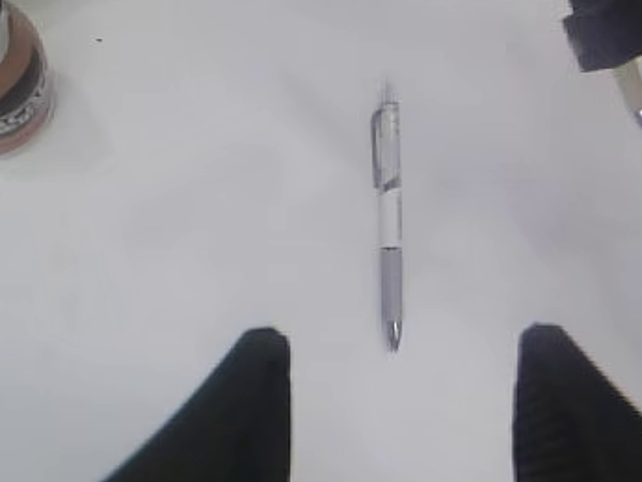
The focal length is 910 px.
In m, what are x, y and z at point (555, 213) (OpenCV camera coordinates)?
(0.138, -0.016, 0.530)

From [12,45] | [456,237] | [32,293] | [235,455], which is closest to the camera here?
[235,455]

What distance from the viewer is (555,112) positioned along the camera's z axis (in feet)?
1.774

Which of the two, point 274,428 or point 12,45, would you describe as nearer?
point 274,428

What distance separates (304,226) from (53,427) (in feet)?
0.512

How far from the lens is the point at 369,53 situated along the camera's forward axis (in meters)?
0.522

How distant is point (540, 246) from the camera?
526mm

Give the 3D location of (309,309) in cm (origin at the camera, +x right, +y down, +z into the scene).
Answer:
(-0.6, 3.6, 49.2)

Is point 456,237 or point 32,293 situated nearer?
point 32,293

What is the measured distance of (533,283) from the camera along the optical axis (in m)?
0.521

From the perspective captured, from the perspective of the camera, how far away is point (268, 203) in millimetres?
497

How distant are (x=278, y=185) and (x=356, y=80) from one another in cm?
7.7

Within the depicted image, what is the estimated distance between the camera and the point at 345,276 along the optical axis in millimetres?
499

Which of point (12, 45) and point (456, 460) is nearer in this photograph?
point (12, 45)

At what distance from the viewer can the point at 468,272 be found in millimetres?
514

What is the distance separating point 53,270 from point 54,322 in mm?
26

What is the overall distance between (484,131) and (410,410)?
0.164 metres

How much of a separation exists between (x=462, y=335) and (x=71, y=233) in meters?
0.213

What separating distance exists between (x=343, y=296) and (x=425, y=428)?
0.082 m

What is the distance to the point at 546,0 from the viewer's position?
1.809 feet

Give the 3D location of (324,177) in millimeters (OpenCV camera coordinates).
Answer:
(2, -35, 505)

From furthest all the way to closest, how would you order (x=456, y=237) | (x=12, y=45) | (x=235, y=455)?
(x=456, y=237)
(x=12, y=45)
(x=235, y=455)

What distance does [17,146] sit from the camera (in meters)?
0.463
